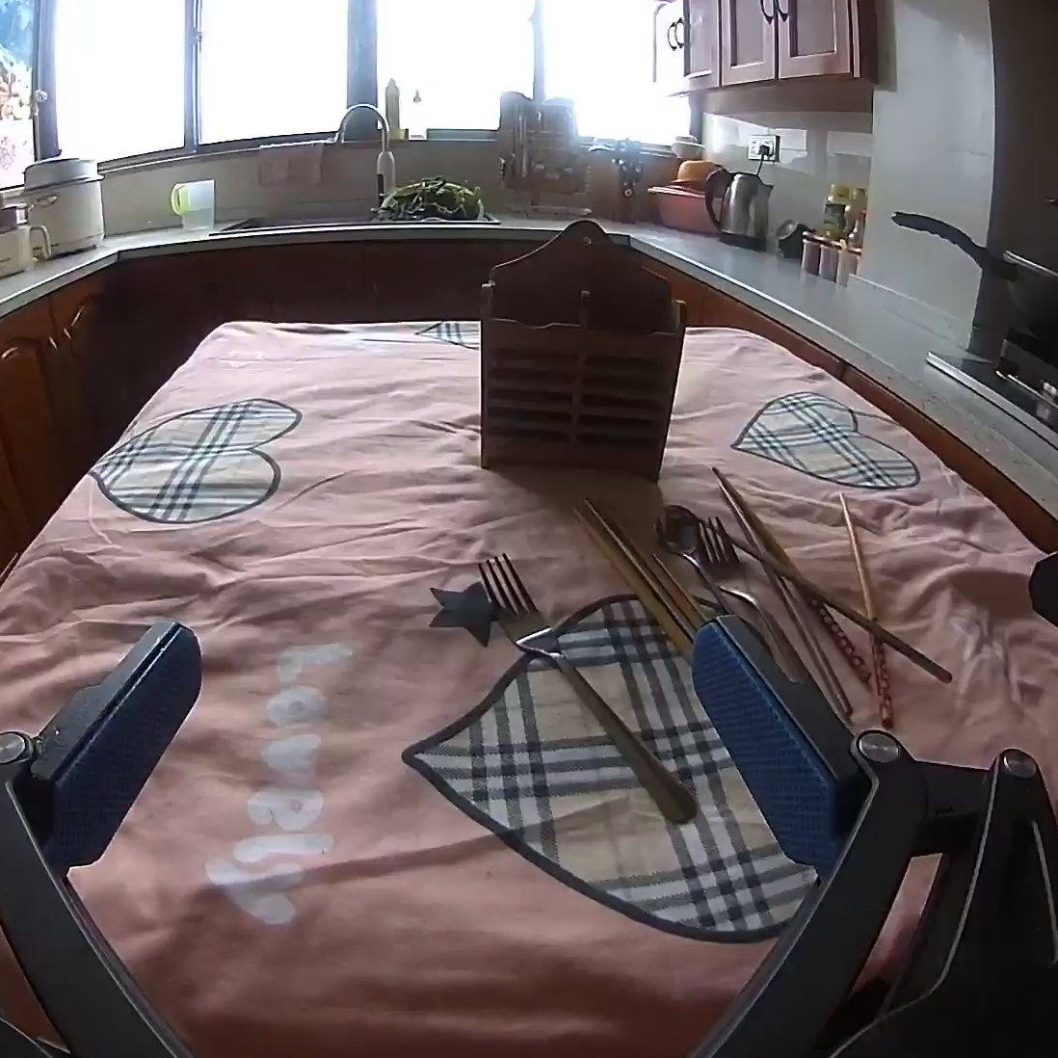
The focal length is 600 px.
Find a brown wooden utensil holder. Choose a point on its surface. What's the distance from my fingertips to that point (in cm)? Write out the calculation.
Where the fingertips would meet: pixel (441, 606), depth ≈ 13.1 cm
Brown wooden utensil holder: pixel (580, 330), depth ≈ 40.3 cm
Forward = object depth - fingertip depth = 40.3 - 13.1 = 27.2 cm
Right of the fingertips ≈ 9.7 cm
Down from the fingertips ≈ -11.9 cm
Total distance = √(forward² + right² + down²) = √(27.2² + 9.7² + (-11.9)²) = 31.2 cm
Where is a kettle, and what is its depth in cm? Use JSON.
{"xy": [736, 195], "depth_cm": 146.2}
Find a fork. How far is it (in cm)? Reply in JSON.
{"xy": [521, 621], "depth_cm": 30.9}
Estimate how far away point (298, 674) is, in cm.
27.2
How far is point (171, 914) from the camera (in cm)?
14.9
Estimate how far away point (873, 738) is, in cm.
6.2
